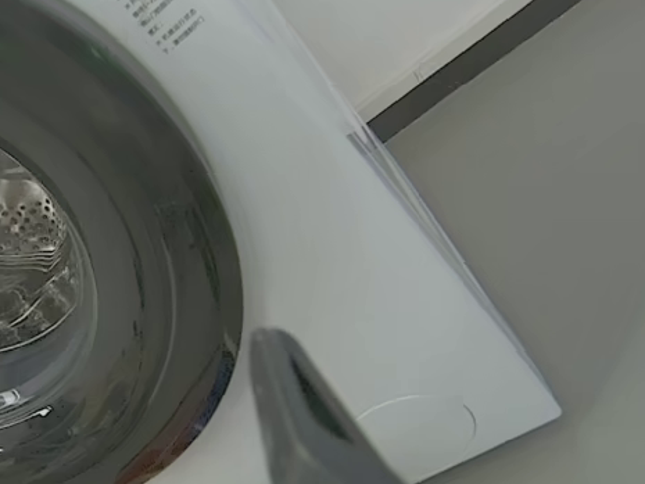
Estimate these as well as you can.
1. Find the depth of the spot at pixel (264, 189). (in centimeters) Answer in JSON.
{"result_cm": 45.7}
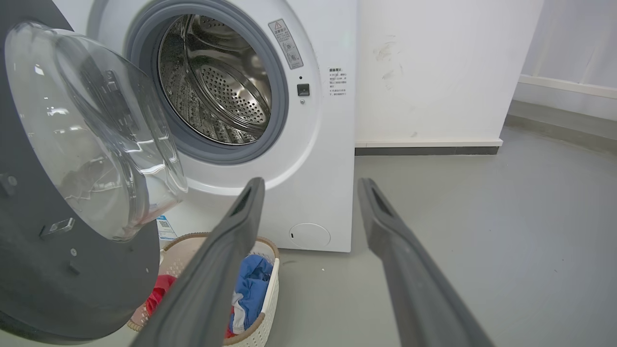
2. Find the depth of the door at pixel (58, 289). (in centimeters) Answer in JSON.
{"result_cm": 17.3}
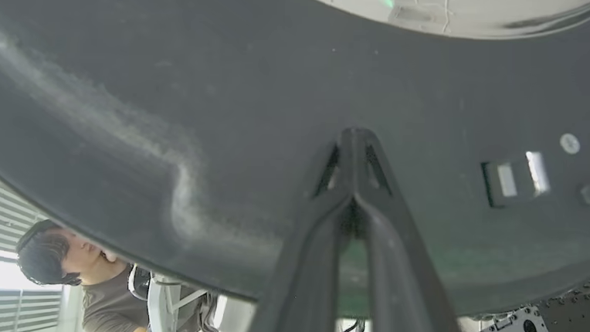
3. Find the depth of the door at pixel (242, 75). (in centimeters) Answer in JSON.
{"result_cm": 13.7}
